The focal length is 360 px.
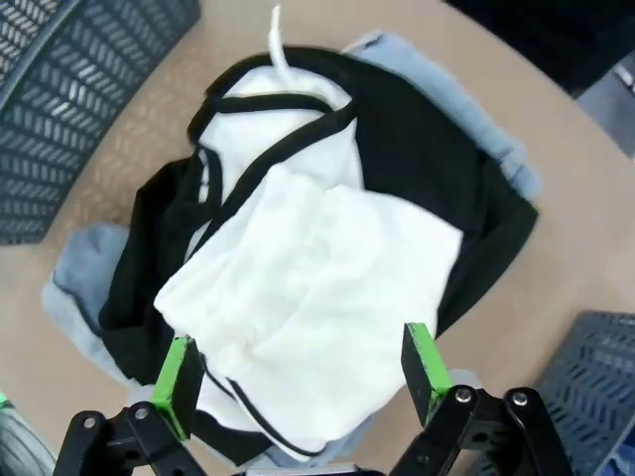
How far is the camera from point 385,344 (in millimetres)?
190

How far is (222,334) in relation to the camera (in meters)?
0.19

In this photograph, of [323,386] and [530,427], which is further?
[323,386]

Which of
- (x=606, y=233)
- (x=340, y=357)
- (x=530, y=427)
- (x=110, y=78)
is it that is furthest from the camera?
(x=606, y=233)

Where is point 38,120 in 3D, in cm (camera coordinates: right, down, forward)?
(-20.0, -9.1, 19.1)

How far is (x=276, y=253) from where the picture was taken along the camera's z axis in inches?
6.94

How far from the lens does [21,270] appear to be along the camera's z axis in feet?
0.91

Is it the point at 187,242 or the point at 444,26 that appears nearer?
the point at 187,242

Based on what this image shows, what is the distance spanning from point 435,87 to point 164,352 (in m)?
0.25

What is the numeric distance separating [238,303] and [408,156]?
0.392 feet

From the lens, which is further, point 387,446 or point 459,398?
point 387,446

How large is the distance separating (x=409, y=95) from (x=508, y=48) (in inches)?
6.89

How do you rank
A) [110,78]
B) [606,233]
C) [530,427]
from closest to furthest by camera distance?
[530,427], [110,78], [606,233]

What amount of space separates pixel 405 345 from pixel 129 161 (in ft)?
0.87

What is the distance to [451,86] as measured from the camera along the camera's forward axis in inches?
8.01

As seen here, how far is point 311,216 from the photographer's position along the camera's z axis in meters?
0.18

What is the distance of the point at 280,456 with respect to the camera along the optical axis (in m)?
0.24

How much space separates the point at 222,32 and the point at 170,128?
0.10 m

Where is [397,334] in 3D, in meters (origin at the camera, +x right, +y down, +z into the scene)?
(0.044, 0.048, 0.190)

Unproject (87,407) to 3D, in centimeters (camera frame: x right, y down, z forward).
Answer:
(-22.0, 15.4, 27.2)

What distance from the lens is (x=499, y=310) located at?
261mm

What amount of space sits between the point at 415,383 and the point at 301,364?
0.09 m

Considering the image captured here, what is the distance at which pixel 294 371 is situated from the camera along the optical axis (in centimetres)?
19.3
